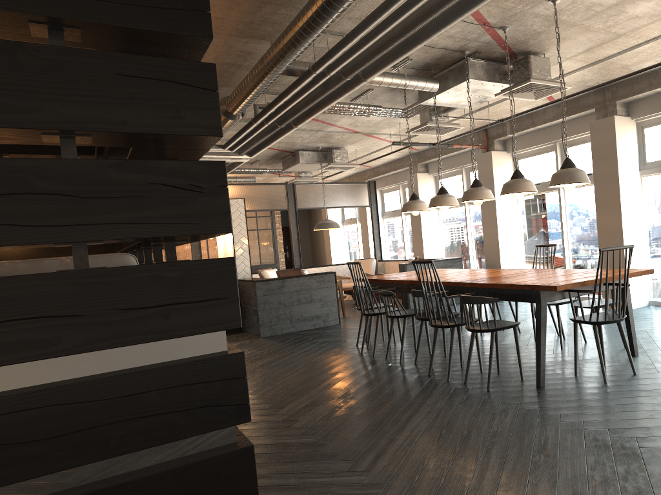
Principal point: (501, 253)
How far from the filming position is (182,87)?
6.76ft

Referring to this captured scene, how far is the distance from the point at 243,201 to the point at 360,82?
4696 millimetres

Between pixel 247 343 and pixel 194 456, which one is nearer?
pixel 194 456

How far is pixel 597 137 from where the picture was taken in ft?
24.8

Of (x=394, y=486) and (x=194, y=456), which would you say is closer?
(x=194, y=456)

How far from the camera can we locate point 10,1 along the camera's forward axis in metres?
1.77

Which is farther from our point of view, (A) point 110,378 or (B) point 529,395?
(B) point 529,395

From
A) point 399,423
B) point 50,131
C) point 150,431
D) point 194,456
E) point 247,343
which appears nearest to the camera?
point 50,131

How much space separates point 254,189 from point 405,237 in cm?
356

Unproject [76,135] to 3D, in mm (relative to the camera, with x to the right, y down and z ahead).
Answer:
(-1518, -422, 1920)

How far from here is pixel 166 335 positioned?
202 centimetres

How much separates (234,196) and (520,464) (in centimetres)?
1056

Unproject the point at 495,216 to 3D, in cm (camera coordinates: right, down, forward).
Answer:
(-10, -64, 958)

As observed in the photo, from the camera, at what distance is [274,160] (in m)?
11.1

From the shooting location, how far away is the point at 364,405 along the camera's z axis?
159 inches

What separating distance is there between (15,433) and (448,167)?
985 centimetres

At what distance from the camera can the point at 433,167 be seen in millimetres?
11792

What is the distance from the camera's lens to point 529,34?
520 cm

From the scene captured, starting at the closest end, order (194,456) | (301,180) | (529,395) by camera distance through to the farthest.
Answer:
(194,456) → (529,395) → (301,180)

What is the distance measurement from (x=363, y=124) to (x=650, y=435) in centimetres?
696

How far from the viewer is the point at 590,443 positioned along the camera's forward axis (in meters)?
2.98

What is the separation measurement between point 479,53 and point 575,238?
4.00 meters

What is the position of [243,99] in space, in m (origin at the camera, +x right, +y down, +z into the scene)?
(-2.66, -1.58, 5.54)
